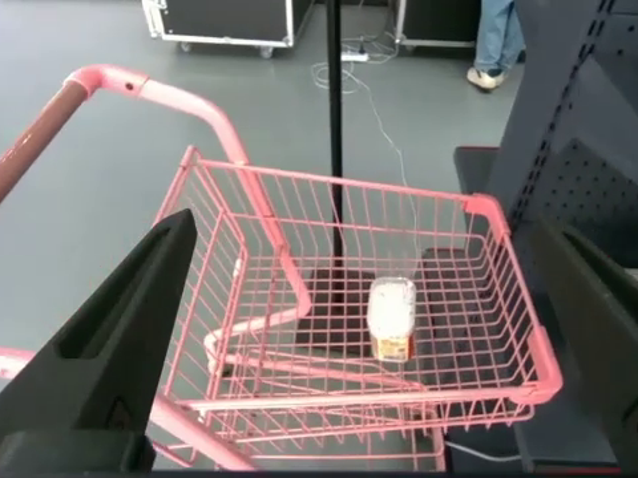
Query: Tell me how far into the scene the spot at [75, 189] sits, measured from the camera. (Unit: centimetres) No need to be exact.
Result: 172 centimetres.
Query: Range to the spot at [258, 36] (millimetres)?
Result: 2319 millimetres.
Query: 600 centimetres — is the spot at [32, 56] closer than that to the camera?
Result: Yes.
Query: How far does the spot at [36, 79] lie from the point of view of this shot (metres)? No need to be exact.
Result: 2.30 metres.
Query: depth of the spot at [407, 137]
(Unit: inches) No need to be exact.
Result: 76 inches.
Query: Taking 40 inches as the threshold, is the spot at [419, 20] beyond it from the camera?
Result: Yes.
